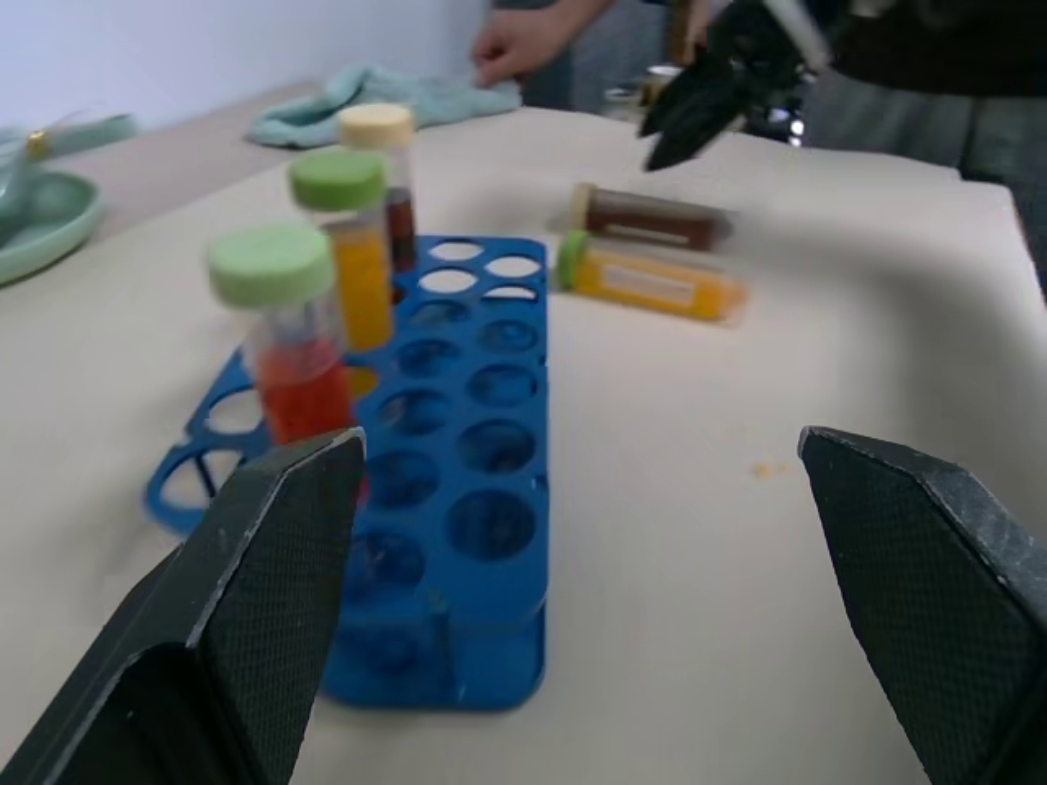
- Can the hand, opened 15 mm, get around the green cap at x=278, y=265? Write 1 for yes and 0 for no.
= 0
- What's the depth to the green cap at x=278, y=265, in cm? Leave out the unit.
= 17.4
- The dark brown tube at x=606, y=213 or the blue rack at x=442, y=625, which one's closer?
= blue rack
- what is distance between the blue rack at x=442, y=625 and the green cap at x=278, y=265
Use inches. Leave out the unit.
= 4.1
